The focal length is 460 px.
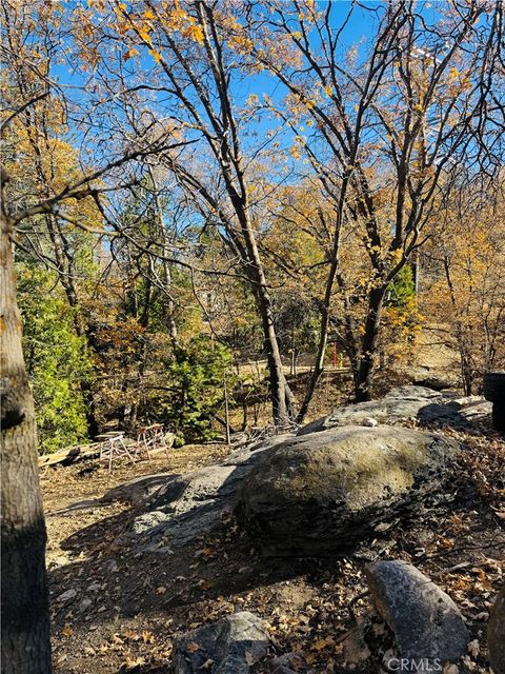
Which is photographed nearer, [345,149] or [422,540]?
[422,540]

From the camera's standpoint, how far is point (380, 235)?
1154cm

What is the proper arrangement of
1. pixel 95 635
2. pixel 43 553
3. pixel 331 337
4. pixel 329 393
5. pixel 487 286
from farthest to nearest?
pixel 329 393 > pixel 331 337 > pixel 487 286 > pixel 95 635 > pixel 43 553

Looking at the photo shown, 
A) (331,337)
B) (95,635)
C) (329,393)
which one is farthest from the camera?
(329,393)

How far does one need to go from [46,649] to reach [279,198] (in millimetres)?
9649

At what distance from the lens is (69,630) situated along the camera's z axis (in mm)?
3814

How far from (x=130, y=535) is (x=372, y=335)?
777 centimetres

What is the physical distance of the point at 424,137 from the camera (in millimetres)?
9656

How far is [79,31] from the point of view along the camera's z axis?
6668 mm

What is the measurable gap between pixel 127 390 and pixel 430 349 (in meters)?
12.8

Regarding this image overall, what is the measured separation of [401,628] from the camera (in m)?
2.47

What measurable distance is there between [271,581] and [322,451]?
3.64 feet

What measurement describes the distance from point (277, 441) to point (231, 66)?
6.92m

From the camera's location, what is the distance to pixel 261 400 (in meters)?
14.6

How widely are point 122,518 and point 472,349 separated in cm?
989

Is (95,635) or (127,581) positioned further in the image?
(127,581)

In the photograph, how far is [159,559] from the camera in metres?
4.50

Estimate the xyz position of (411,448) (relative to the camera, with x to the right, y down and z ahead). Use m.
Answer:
(1.43, 1.00, 4.17)

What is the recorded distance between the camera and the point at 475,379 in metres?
13.2

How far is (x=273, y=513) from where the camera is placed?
147 inches

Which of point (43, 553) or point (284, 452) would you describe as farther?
point (284, 452)

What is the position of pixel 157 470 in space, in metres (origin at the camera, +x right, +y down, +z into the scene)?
(-1.89, 2.64, 9.20)

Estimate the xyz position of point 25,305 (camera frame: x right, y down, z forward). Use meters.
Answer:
(-5.14, -0.70, 10.51)
